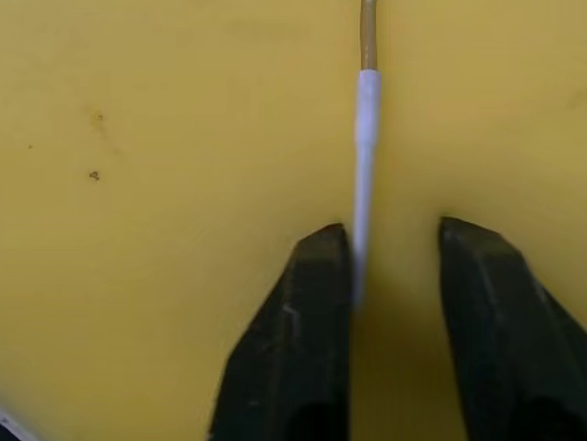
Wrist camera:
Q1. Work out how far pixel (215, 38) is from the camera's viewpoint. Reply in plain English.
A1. From the viewpoint of this photo, pixel (215, 38) is 10.8cm away.

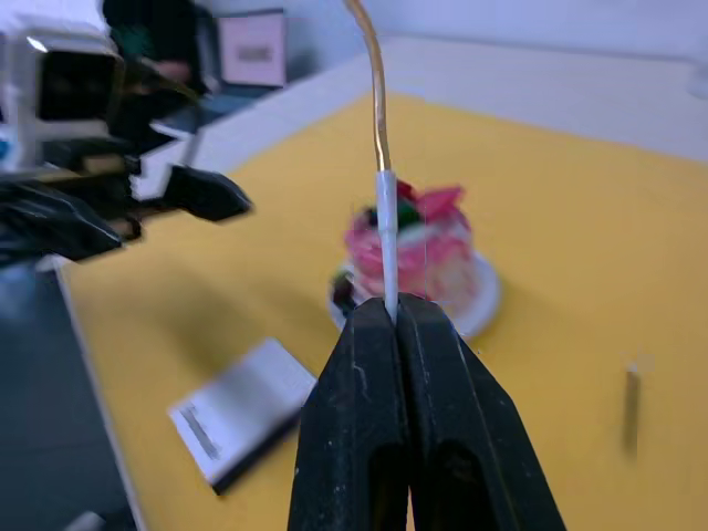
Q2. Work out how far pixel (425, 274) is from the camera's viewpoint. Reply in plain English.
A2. From the viewpoint of this photo, pixel (425, 274) is 26.2cm away.

